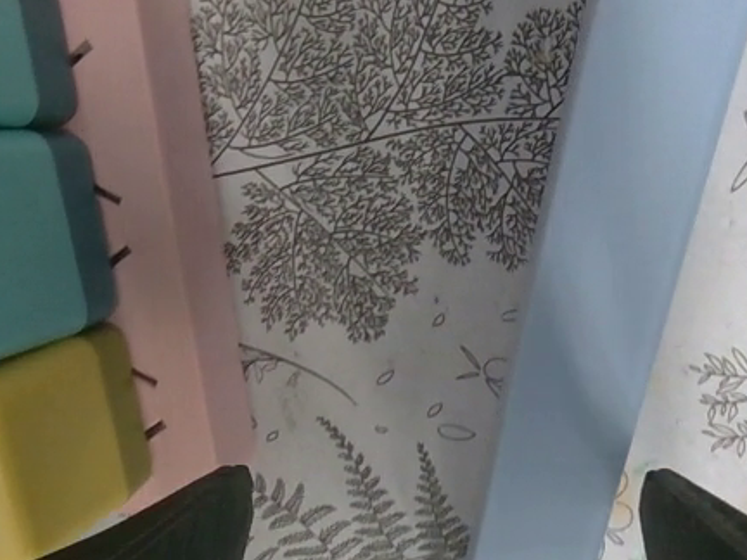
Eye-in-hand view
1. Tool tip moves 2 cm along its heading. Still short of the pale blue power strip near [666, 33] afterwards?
yes
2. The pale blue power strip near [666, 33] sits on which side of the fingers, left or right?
For the pale blue power strip near [666, 33], it's right.
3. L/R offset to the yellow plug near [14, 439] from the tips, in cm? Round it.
8 cm left, roughly.
